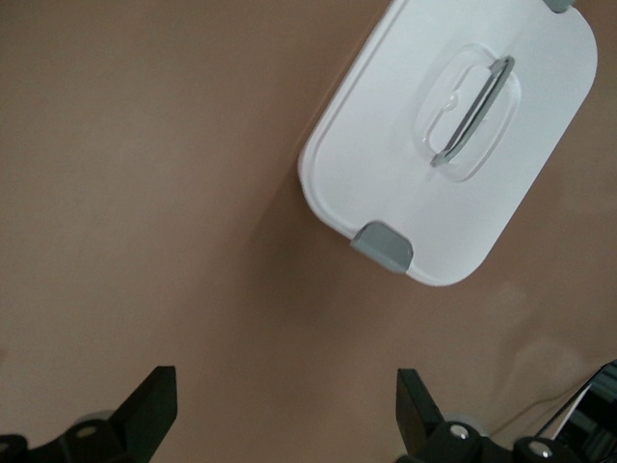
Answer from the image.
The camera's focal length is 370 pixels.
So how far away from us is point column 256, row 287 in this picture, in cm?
50.1 centimetres

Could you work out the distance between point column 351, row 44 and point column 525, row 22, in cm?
19.6 centimetres

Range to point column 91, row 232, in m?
0.433 metres

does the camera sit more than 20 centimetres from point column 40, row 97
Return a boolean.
true

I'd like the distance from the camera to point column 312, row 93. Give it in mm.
472 millimetres

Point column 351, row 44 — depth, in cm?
47.4 centimetres

